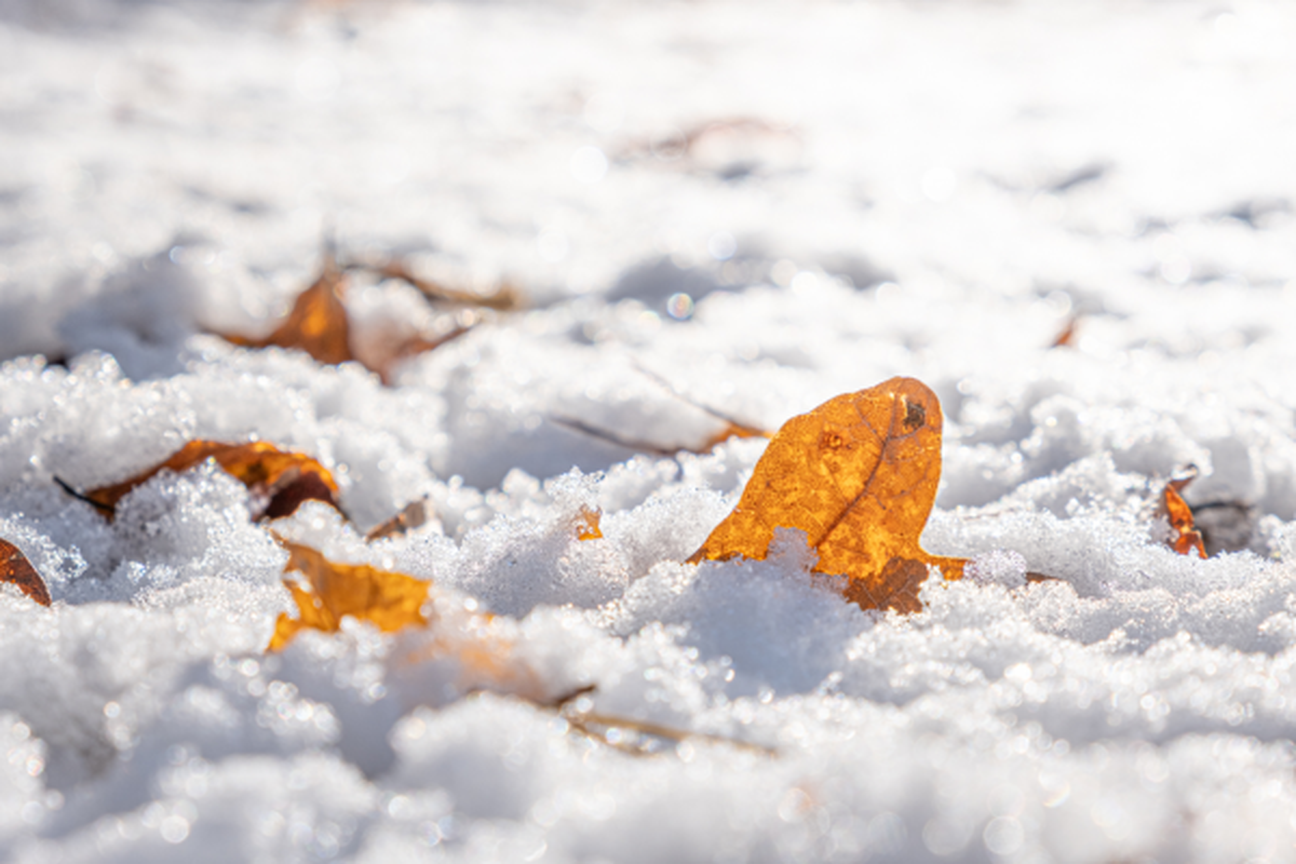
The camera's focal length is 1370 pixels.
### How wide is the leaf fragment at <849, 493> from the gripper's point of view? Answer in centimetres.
I'd say 3.8 cm.

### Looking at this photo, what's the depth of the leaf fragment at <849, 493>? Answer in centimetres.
It's roughly 22.8 cm from the lens.

